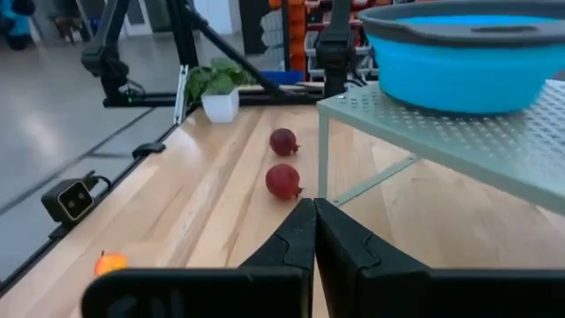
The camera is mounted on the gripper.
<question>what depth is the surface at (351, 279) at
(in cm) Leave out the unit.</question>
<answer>6.2</answer>
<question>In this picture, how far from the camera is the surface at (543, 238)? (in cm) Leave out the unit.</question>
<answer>31.9</answer>
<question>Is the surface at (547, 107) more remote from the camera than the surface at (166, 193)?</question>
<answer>No.</answer>
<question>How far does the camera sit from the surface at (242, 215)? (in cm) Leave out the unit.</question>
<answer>38.5</answer>
